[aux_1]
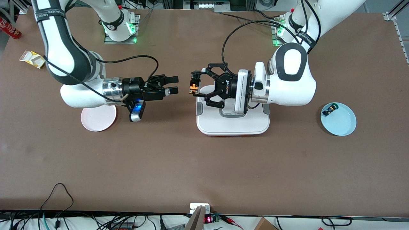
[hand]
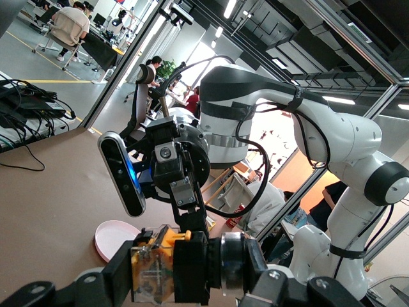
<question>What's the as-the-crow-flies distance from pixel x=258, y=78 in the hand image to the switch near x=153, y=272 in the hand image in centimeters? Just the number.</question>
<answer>35.2</answer>
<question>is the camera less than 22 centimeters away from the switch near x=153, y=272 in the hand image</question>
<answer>yes</answer>
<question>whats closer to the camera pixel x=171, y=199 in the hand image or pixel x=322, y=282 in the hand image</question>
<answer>pixel x=322, y=282 in the hand image</answer>
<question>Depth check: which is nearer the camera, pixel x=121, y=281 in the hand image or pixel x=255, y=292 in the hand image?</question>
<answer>pixel x=255, y=292 in the hand image</answer>
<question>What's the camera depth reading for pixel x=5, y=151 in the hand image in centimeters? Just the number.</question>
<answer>83.4</answer>
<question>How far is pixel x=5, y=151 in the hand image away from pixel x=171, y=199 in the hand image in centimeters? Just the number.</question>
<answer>83.9</answer>
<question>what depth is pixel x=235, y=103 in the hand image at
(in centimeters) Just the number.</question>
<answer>40.1</answer>
